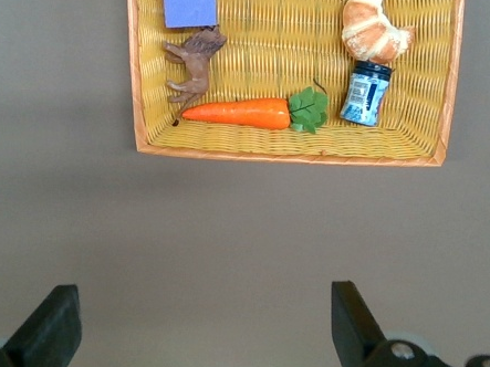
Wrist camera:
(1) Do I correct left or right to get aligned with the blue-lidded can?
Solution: Right, no doubt.
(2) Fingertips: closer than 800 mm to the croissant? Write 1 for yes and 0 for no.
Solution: 1
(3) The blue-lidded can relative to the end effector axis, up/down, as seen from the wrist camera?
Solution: Go 81 mm up.
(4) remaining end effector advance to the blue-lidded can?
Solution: Roughly 382 mm.
